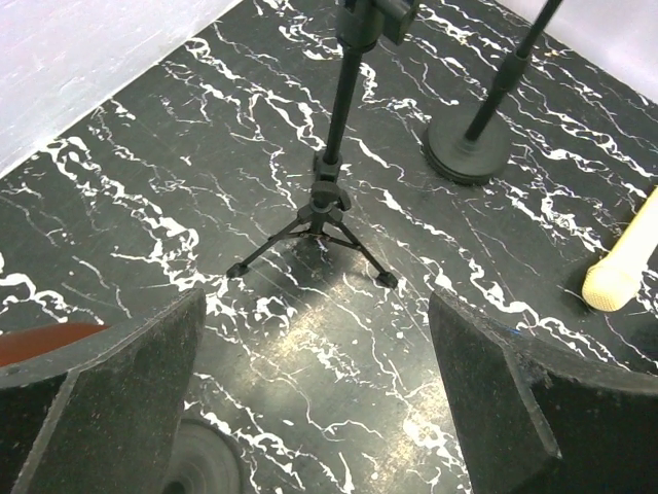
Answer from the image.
After a horizontal flip of the picture, which one should I tell a viewer is the rightmost, the cream microphone at (x=613, y=278) or the small tripod at (x=364, y=20)?
a) the cream microphone
b) the small tripod
Answer: b) the small tripod
To slide the small tripod at (x=364, y=20) away from the cream microphone at (x=613, y=278), which way should I push it, left or right, from the camera's view?
a) right
b) left
Answer: b) left
Which of the small tripod at (x=364, y=20) or the cream microphone at (x=613, y=278) would a wiper moving downward from the image's top border reach sooner?
a) the cream microphone
b) the small tripod
Answer: b) the small tripod
Moving straight from the camera at a steady speed, which of the small tripod at (x=364, y=20) or the cream microphone at (x=613, y=278) would be reached later?
a) the cream microphone
b) the small tripod
Answer: a) the cream microphone
